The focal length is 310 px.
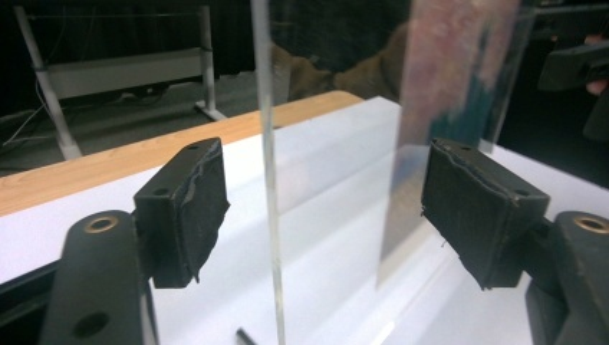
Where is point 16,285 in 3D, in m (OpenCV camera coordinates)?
(-0.058, 0.023, 0.062)

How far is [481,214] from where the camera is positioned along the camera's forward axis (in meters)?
0.082

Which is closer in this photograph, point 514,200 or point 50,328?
point 50,328

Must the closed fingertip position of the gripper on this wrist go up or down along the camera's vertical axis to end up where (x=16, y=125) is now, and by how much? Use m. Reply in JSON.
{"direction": "up", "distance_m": 0.232}

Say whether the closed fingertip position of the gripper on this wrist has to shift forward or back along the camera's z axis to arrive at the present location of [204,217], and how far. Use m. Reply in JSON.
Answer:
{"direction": "back", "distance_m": 0.018}

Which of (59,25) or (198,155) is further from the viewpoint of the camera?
(59,25)

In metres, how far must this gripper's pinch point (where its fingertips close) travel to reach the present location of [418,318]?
0.198

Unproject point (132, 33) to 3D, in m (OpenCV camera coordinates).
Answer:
(-0.851, -0.687, 1.531)

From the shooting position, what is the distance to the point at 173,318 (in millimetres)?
222

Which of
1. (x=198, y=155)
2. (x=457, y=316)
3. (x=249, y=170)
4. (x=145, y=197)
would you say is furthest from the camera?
(x=249, y=170)

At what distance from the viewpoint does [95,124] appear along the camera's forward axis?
1.745 meters

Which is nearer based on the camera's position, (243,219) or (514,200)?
(514,200)

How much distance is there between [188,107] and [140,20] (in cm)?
63.0

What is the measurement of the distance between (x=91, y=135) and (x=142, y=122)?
0.272 m

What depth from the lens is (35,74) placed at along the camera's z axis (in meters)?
1.291

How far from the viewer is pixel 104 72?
1.485 m

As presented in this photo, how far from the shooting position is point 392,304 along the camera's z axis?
25.1 cm

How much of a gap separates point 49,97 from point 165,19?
650 mm

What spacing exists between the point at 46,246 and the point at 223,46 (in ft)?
6.571

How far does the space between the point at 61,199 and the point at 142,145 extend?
142 millimetres

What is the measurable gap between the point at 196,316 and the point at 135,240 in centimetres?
18.7

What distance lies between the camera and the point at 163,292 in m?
0.237

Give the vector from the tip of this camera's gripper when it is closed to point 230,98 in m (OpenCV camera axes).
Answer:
(-0.539, -0.529, 2.133)

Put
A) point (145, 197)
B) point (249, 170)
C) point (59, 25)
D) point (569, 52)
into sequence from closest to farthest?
point (145, 197)
point (569, 52)
point (249, 170)
point (59, 25)

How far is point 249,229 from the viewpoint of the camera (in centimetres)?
30.2

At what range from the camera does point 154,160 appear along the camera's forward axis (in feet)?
1.330

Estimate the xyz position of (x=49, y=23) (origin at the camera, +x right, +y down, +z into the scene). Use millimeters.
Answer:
(-1101, -643, 1336)
